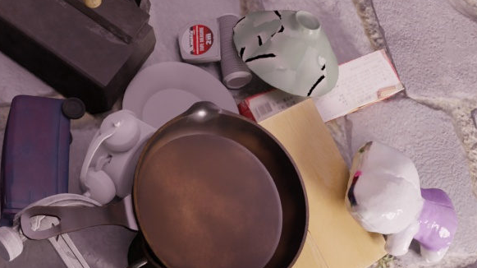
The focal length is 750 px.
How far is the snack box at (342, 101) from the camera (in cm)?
113.1
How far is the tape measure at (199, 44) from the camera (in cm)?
109.7
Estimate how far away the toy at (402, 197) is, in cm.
104.5
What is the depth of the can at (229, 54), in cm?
111.0
